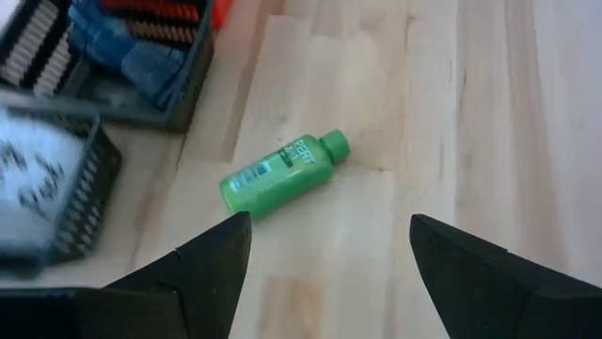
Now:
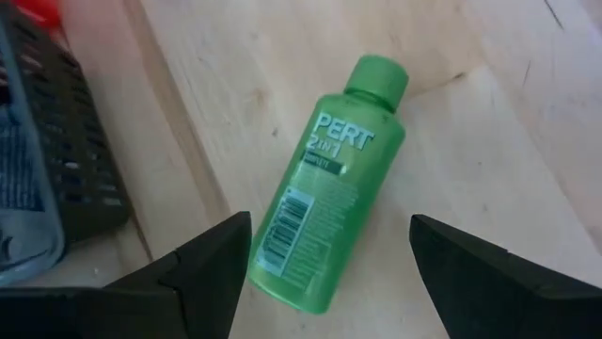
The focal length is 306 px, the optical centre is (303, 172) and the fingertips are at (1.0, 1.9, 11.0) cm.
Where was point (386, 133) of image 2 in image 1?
[320, 164]
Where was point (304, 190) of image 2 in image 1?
[270, 165]
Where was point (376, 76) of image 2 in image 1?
[335, 141]
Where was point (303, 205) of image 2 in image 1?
[265, 170]
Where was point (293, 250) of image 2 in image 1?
[247, 185]
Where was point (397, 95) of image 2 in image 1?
[339, 156]
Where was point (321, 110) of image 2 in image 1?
[302, 138]
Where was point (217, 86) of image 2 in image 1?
[268, 102]
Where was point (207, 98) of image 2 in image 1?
[260, 104]
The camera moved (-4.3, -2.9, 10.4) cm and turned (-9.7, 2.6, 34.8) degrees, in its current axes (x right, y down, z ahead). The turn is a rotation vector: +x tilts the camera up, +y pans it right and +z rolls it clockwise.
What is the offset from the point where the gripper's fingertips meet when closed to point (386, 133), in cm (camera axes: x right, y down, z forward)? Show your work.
Same point in image 1: (320, 164)
Lens distortion: small
With the camera's turn undone = (320, 164) rotated by (9.7, -2.6, -34.8) degrees = (284, 110)
Parallax in x = 284 − 386 = -102 px
Pixels from centre = 284 − 303 = -19 px
Depth = (focal length × move right − pixels from centre × move ahead) / parallax = (306 × (-4.3) − (-19) × 10.4) / (-102) = (-1315.8 − (-197.6)) / (-102) = -1118.2 / (-102) = 11.0 cm
Right of the camera = (x − centre x) × depth / focal length = (386 − 303) × 11.0 / 306 = 3.0 cm
Down from the camera = (y − centre y) × depth / focal length = (133 − 172) × 11.0 / 306 = -1.4 cm
From the fingertips = (right, down, depth) − fingertips = (3.0, -1.4, 11.0) − (1.0, 1.9, 11.0) = (2.0, -3.3, 0.0) cm
Would the fingertips close on that exact spot? no
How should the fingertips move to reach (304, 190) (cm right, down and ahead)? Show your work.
Same point in image 1: (270, 165)
Lens distortion: small
With the camera's turn undone = (270, 165) rotated by (9.7, -2.6, -34.8) degrees = (243, 140)
Parallax in x = 243 − 304 = -61 px
Pixels from centre = 243 − 303 = -60 px
Depth = (focal length × move right − pixels from centre × move ahead) / parallax = (306 × (-4.3) − (-60) × 10.4) / (-61) = (-1315.8 − (-624)) / (-61) = -691.8 / (-61) = 11.3 cm
Right of the camera = (x − centre x) × depth / focal length = (304 − 303) × 11.3 / 306 = 0.0 cm
Down from the camera = (y − centre y) × depth / focal length = (190 − 172) × 11.3 / 306 = 0.7 cm
From the fingertips = (right, down, depth) − fingertips = (0.0, 0.7, 11.3) − (1.0, 1.9, 11.0) = (-1.0, -1.2, 0.3) cm
Would the fingertips close on that exact spot? maybe
